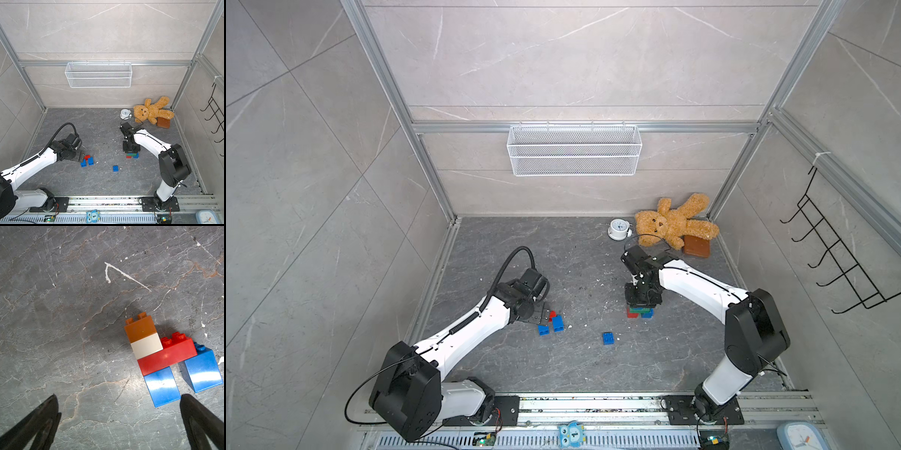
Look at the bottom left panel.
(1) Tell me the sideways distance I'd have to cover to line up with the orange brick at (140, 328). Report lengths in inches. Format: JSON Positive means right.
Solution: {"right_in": 0.8}
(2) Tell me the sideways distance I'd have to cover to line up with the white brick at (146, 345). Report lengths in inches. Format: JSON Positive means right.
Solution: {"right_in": 1.1}
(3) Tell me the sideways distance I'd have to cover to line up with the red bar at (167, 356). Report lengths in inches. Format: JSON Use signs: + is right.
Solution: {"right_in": 2.0}
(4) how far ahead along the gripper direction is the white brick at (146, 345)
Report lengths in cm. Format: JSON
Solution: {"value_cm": 5.5}
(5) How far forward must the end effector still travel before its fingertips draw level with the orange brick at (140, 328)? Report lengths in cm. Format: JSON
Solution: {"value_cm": 6.2}
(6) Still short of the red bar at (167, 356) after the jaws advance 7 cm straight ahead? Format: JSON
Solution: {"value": false}
